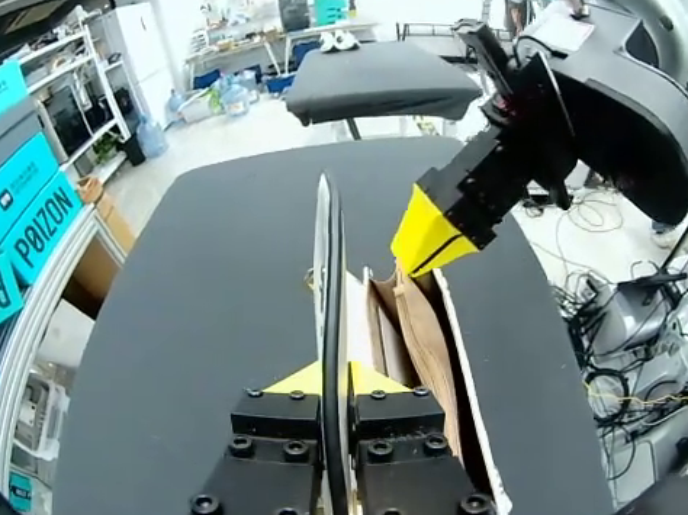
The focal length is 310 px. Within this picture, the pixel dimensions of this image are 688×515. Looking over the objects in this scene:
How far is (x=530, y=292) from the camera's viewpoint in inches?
14.02

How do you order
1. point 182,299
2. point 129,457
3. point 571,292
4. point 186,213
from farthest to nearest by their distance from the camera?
point 571,292 → point 186,213 → point 182,299 → point 129,457

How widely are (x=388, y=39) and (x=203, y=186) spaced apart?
4.043 meters

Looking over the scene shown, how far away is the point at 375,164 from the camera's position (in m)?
0.596

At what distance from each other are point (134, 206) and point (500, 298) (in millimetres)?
2786

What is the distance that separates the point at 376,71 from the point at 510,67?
1.223 metres

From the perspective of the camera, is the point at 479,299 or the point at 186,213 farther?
the point at 186,213

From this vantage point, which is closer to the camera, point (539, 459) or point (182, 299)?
point (539, 459)

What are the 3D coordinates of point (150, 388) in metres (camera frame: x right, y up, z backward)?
(-0.250, -0.171, -0.315)

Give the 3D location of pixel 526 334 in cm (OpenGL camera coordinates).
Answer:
(22.1, -9.3, -31.8)

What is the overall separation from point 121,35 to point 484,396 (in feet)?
14.173

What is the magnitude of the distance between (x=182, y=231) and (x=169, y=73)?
167.46 inches

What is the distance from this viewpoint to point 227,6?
3.027m

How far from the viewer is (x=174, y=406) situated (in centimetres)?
29.9

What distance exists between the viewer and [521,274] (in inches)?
14.83

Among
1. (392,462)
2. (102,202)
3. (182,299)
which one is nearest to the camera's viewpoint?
(392,462)

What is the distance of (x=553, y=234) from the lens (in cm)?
143.1

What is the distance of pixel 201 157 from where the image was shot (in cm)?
260.6

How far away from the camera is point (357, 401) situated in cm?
8.7

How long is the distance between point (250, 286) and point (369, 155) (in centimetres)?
37.9

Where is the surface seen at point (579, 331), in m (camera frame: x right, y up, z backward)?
(0.899, -0.283, -0.892)

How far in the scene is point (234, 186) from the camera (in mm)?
613
